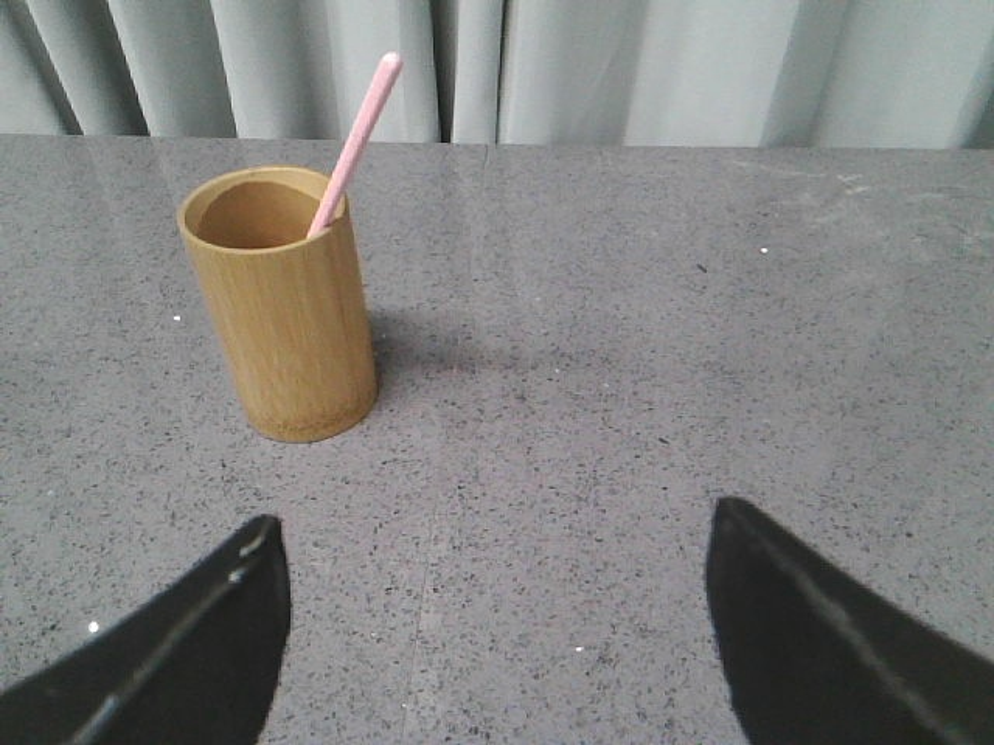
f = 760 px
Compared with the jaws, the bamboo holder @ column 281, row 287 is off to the left.
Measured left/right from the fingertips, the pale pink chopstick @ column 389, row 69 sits forty-three millimetres left.
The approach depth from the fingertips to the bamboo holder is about two hundred forty millimetres.
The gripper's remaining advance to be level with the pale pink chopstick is two hundred nine millimetres.
